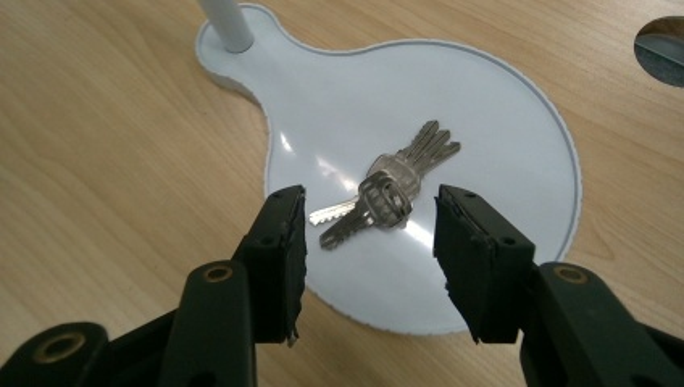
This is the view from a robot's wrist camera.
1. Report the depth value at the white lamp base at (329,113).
20.9 cm
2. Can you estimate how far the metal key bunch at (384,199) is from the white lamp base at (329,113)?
6.5 cm
